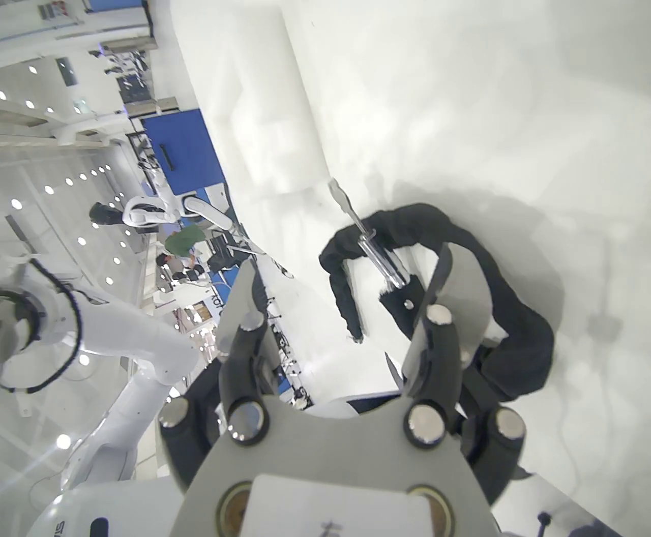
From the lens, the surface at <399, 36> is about 12.9 cm away.
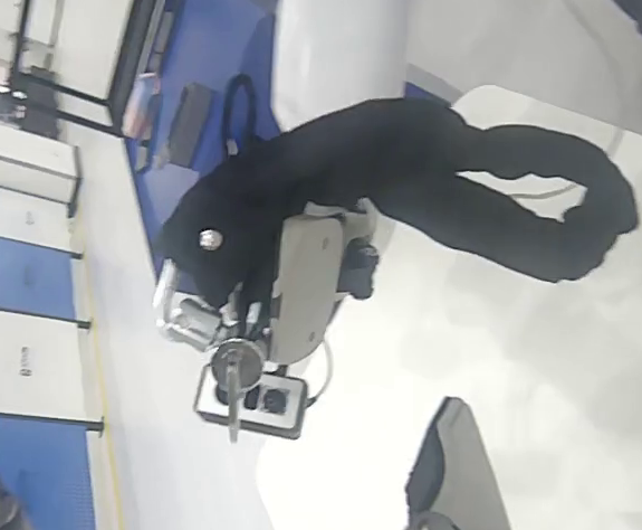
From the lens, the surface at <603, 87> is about 133.1 cm away.
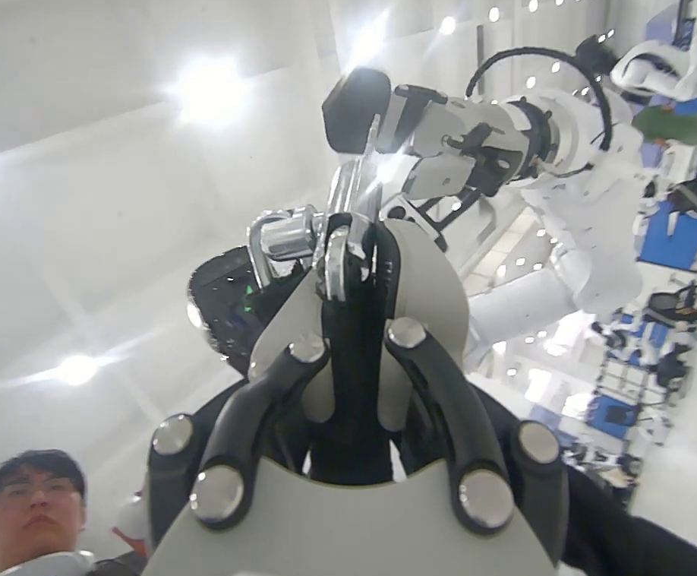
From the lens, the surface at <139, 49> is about 284.9 cm away.
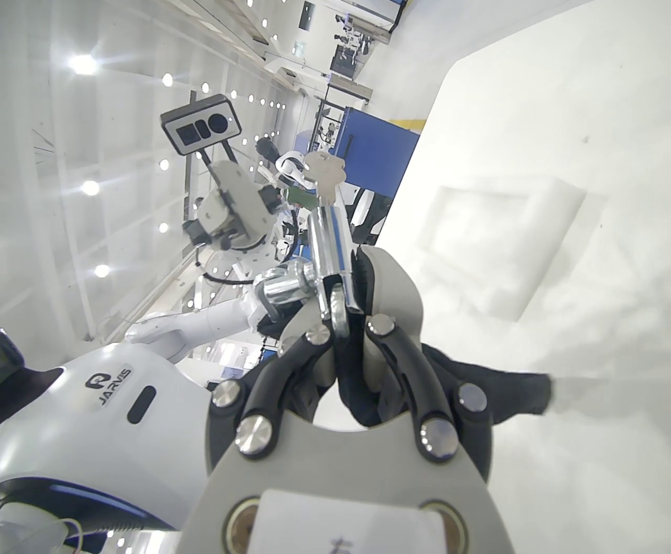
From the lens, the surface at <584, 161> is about 25.4 cm away.
